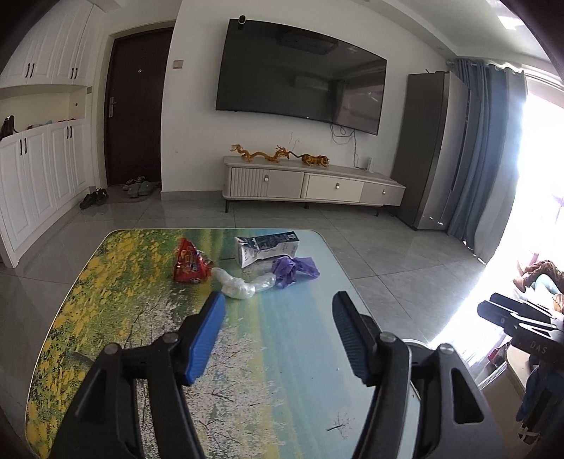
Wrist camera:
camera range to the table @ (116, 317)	25.9 centimeters
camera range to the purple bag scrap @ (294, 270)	39.4 centimeters
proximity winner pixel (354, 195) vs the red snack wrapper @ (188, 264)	The red snack wrapper @ (188, 264)
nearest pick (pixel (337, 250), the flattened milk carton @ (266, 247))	The flattened milk carton @ (266, 247)
